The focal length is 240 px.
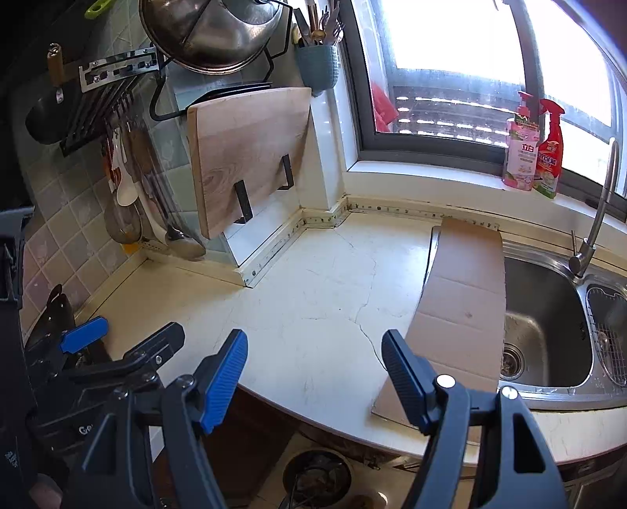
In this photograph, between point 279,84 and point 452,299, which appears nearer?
point 452,299

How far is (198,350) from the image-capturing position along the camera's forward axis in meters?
0.383

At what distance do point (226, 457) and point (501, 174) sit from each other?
3.580 feet

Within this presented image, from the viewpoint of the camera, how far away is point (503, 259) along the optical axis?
40.5 centimetres

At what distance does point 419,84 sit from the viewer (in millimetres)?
492

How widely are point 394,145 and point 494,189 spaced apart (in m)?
0.333

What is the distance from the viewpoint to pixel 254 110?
0.305m

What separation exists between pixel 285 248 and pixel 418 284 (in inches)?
12.57

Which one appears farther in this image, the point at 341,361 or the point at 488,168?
the point at 488,168

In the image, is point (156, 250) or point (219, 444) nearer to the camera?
point (219, 444)

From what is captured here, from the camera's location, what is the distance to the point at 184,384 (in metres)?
0.074

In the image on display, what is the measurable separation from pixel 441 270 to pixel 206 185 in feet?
1.423

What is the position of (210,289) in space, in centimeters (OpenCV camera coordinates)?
(-23.6, 4.9, 50.9)

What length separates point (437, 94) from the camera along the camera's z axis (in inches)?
19.16

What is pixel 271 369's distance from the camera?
0.338m

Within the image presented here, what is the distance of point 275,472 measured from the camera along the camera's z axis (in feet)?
2.304

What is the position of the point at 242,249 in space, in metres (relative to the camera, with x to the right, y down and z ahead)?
(-0.150, -0.038, 0.489)

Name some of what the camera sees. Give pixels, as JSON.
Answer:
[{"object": "steel sink", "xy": [548, 332]}]
